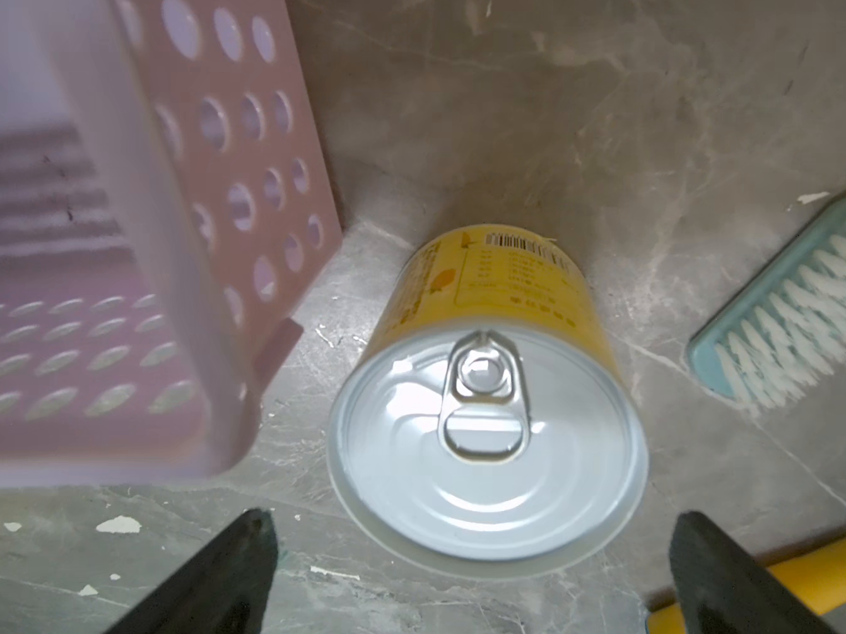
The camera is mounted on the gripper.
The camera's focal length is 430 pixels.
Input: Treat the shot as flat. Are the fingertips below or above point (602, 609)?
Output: above
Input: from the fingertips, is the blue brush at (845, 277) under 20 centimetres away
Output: yes
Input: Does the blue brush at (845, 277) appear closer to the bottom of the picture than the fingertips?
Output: no
